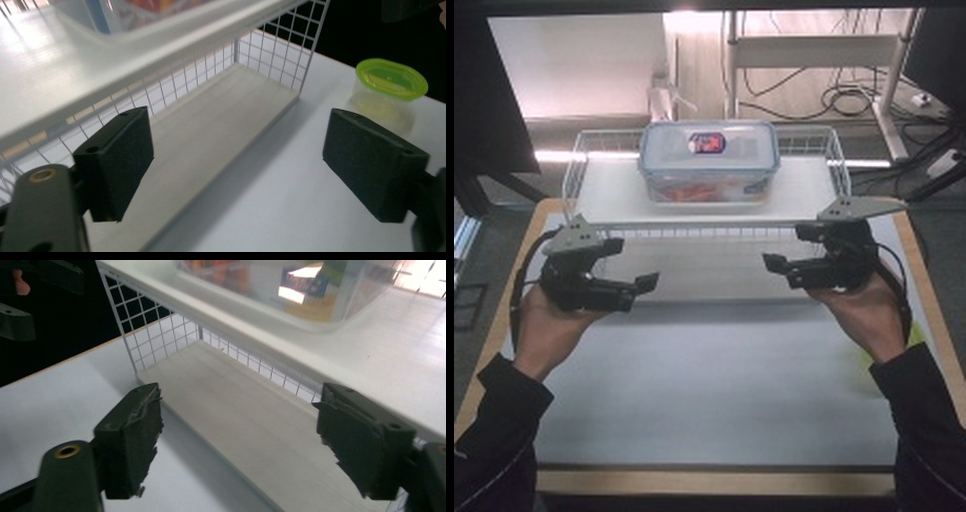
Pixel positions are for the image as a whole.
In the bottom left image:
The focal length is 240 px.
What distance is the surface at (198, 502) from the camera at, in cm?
27.7
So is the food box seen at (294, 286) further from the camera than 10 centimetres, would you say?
Yes
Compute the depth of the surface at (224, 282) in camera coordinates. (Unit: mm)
195
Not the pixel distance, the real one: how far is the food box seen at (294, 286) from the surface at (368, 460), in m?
0.119
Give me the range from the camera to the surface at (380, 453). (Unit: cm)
6.9
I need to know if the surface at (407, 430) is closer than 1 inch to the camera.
No
